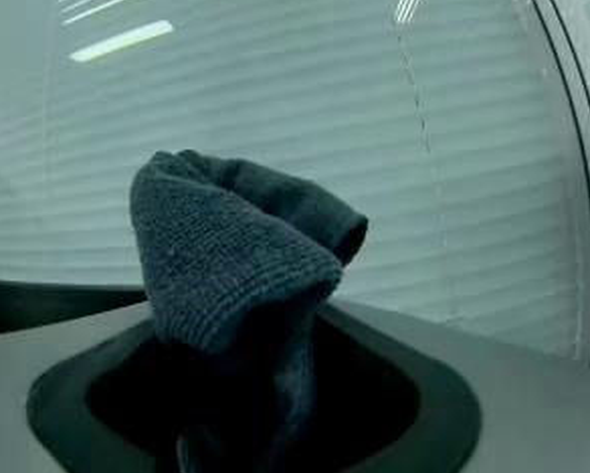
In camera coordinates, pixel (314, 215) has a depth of 9.9 cm.
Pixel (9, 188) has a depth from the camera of 33.3 cm.
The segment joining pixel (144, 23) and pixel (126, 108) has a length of 11.2 cm.
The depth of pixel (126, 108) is 29.8 cm.
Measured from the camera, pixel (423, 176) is 28.3 cm away.
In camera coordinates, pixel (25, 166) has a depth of 32.5 cm.
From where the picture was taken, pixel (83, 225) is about 32.5 cm away.
